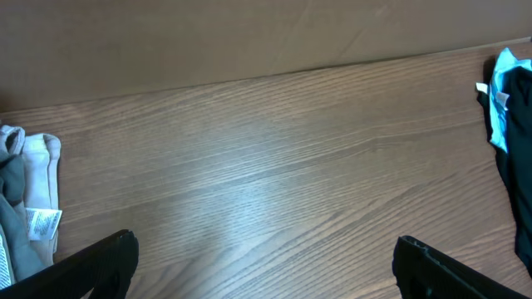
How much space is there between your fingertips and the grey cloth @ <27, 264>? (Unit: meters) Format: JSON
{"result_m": 0.290}
